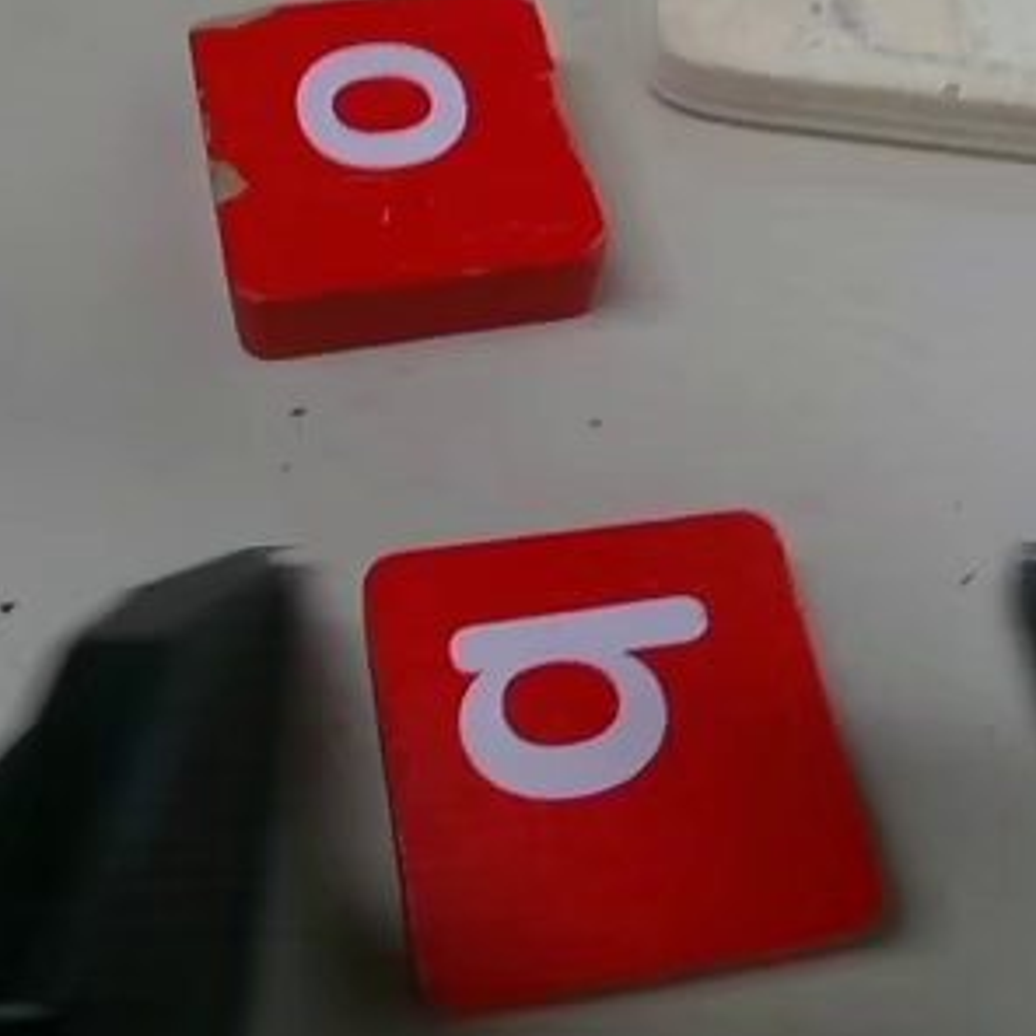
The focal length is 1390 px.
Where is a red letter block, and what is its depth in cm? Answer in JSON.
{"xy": [400, 190], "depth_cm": 11.0}
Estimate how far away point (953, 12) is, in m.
0.13
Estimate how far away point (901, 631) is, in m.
0.10
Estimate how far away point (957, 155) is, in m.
0.13
